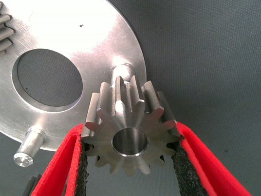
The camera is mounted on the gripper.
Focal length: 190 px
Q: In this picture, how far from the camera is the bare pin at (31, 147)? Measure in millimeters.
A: 138 millimeters.
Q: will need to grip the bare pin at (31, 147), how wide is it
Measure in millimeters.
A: 13 millimeters.
